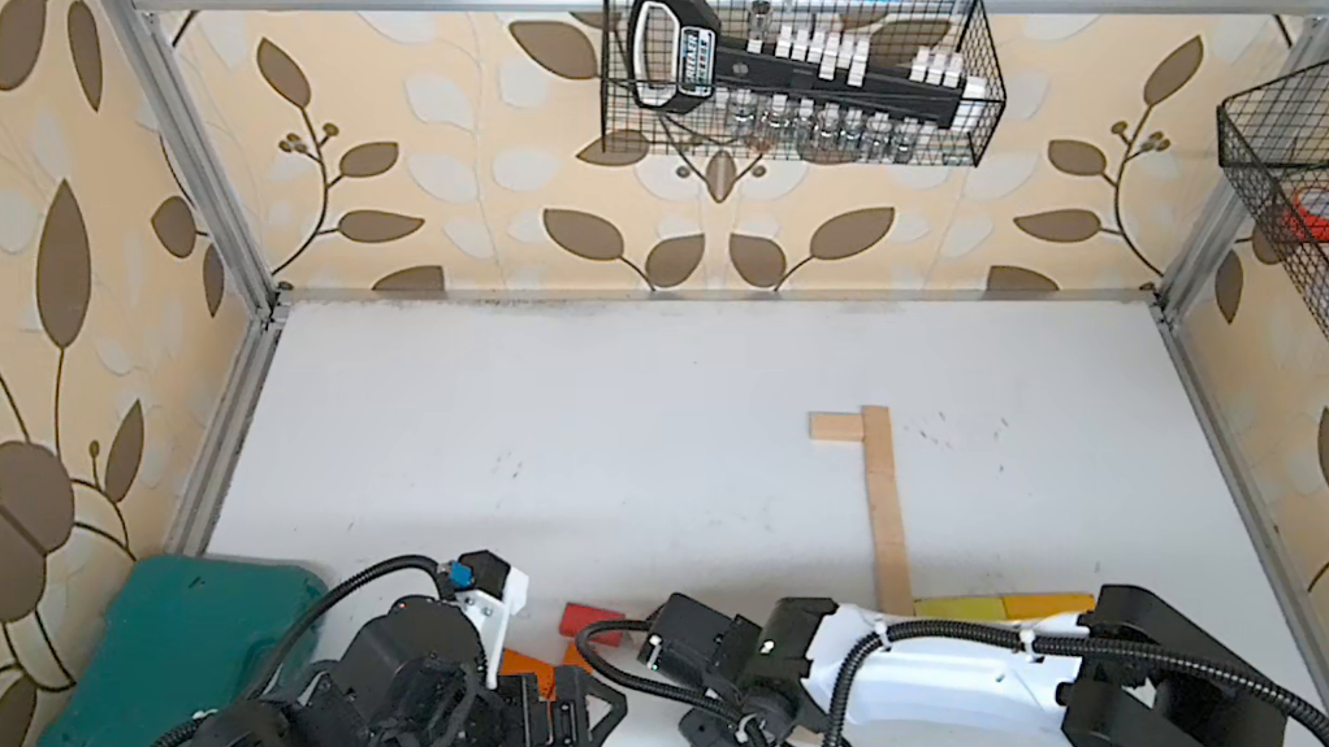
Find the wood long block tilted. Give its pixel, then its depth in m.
(879, 461), 1.063 m
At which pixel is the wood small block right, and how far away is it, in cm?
(826, 428), 109.2 cm
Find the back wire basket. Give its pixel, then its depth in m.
(949, 14), 0.938 m
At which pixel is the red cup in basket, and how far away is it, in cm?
(1319, 213), 81.9 cm
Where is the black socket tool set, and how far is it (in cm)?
(679, 56), 87.3 cm
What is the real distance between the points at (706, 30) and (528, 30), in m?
0.23
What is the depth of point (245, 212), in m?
1.17
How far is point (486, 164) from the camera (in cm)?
110.8
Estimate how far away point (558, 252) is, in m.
1.21
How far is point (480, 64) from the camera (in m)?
1.01
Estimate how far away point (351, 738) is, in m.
0.52
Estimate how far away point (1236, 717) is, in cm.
48.6
